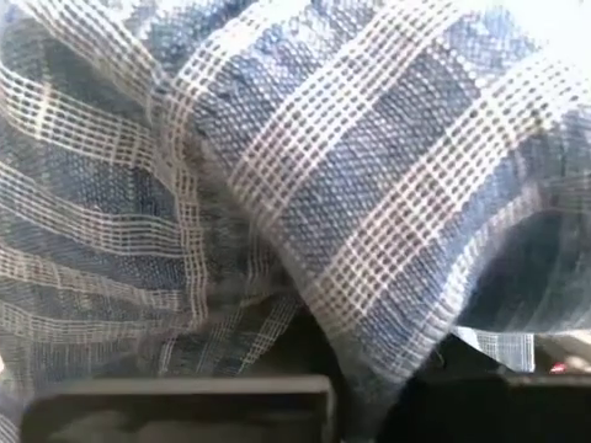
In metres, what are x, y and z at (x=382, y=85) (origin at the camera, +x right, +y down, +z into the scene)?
(0.014, -0.022, 0.063)

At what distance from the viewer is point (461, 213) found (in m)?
0.063

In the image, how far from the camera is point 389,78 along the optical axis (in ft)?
0.206

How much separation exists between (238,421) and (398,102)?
5.0cm

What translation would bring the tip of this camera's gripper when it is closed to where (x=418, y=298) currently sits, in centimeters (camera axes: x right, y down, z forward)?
(0.3, -0.6, -4.5)

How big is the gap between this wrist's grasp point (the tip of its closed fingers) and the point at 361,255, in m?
0.047

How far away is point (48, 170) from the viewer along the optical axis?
0.082 meters

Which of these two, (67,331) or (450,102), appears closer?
(450,102)

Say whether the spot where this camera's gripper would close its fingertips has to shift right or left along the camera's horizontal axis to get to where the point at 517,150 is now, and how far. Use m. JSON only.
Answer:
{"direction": "right", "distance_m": 0.020}

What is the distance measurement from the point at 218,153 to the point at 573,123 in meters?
0.058

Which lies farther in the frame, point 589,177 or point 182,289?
point 182,289

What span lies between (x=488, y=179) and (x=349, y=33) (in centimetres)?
3.3

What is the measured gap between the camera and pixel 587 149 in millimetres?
63

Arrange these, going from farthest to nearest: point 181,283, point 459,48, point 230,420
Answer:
point 181,283, point 459,48, point 230,420

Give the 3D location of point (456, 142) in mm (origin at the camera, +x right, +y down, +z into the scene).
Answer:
(26, -13, 62)

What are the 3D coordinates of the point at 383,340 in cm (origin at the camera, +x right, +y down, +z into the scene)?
(1.4, 1.9, 6.4)

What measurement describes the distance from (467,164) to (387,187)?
13 millimetres

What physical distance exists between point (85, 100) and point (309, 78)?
4.4 cm

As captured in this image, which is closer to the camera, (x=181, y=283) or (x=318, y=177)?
(x=318, y=177)

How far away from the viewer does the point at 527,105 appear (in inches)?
2.42

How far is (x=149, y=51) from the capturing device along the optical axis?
0.221 feet

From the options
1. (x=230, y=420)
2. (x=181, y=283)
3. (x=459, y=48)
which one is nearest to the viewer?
(x=230, y=420)

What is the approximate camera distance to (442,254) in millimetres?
63

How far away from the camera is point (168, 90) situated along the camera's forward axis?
6.7 cm

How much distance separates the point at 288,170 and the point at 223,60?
0.81 inches

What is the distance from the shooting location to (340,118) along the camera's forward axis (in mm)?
63
